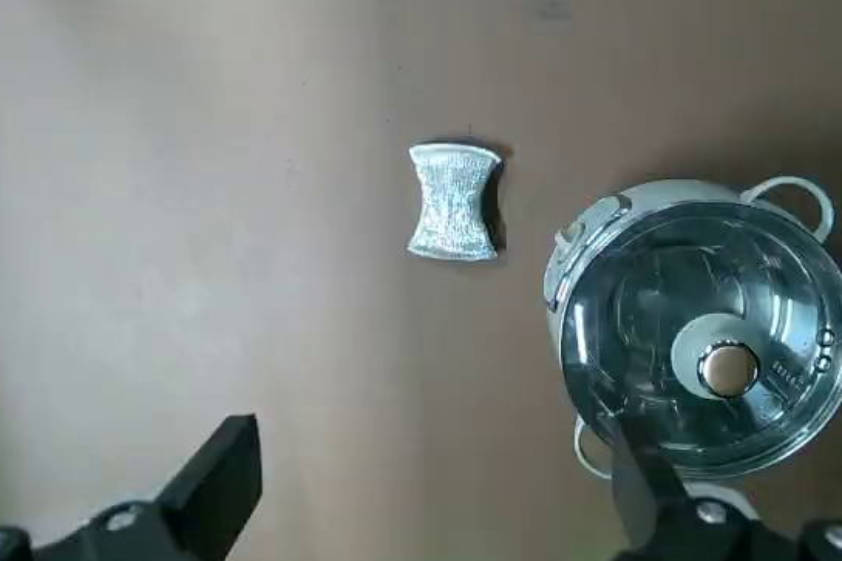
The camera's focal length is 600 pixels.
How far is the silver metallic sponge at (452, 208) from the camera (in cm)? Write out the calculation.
Physical span ≈ 11.7 cm
Endpoints: (450, 258), (456, 144)
Apparent span = √((456 − 450)² + (258 − 144)²) = 114 px
Depth = focal length × physical span ÷ apparent span = 600 × 11.7 ÷ 114 = 61.6 cm
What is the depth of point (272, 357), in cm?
66.6
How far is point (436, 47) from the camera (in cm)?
60.3
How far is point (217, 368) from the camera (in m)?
0.674
